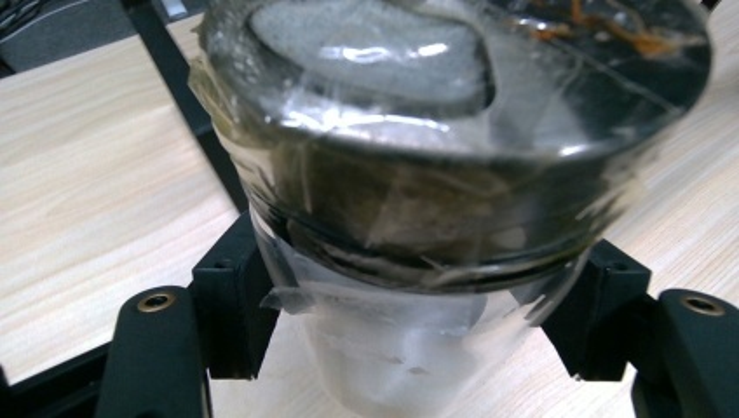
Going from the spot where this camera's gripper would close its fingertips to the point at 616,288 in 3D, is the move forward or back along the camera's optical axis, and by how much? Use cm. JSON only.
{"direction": "back", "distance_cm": 4.0}

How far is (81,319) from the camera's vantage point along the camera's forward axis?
240 mm

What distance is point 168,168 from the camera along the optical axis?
0.969 ft

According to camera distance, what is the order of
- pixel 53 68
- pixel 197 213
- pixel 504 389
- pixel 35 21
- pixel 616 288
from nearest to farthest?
pixel 616 288 → pixel 504 389 → pixel 197 213 → pixel 53 68 → pixel 35 21

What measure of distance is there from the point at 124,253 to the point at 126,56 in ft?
0.729

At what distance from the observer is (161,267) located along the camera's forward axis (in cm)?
25.3

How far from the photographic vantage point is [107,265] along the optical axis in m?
0.256

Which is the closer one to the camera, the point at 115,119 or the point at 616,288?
the point at 616,288

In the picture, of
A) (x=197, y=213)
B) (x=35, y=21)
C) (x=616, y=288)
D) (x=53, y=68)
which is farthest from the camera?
(x=35, y=21)

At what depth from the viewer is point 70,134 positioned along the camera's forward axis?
314 millimetres

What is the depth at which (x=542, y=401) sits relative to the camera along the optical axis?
0.210 metres

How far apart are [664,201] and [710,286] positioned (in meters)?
0.068

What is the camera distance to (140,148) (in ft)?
1.005

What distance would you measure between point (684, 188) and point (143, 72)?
1.564ft

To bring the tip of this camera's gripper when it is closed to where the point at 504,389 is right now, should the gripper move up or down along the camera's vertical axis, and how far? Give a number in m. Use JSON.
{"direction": "down", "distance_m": 0.096}

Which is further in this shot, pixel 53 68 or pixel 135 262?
pixel 53 68

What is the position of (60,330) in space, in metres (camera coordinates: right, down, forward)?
(-0.195, 0.077, 0.237)

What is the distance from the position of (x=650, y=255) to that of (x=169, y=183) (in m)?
0.352

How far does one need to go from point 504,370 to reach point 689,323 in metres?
0.177

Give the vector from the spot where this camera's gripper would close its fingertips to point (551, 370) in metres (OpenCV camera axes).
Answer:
(0.096, 0.088, 0.106)

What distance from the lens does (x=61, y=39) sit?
1.410 metres

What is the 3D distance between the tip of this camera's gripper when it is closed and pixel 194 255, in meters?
0.196

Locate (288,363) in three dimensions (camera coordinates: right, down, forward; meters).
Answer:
(-0.047, 0.091, 0.220)

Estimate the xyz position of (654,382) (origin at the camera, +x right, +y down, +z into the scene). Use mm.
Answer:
(51, 31, 67)

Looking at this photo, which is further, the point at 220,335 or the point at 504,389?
the point at 504,389

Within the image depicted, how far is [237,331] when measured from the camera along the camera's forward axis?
75 millimetres
